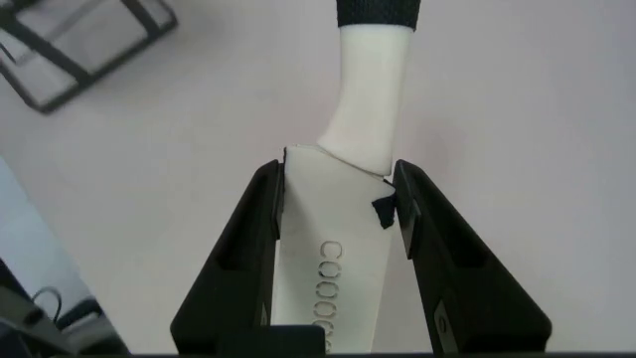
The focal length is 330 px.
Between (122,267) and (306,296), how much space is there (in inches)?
6.76

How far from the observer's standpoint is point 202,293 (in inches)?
2.82

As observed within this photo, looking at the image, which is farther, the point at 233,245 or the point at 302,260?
the point at 302,260

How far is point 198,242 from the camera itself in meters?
0.232

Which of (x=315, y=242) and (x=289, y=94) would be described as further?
(x=289, y=94)

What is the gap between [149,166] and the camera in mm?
244

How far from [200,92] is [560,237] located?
0.279 m

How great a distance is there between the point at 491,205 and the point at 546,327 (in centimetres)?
17.6

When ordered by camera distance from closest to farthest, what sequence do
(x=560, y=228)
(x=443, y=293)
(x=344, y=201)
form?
(x=443, y=293)
(x=344, y=201)
(x=560, y=228)

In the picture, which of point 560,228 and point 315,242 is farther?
point 560,228

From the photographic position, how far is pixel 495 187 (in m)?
0.226

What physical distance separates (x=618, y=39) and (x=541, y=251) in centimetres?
17.2

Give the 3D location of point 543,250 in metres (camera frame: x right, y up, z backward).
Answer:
(0.154, -0.048, -0.217)

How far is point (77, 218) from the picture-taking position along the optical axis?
0.792 feet

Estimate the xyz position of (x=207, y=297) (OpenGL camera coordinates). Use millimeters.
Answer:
(-24, -26, -71)

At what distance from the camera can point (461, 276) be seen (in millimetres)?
76

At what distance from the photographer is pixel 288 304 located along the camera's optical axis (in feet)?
0.426

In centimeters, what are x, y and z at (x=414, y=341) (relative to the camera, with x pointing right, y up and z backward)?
(6.5, -10.7, -21.2)

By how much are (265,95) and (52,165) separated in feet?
0.572

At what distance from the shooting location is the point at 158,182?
242 millimetres

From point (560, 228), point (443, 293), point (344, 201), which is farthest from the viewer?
point (560, 228)

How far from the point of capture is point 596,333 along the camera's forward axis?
20.6 centimetres

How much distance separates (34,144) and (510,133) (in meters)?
0.363
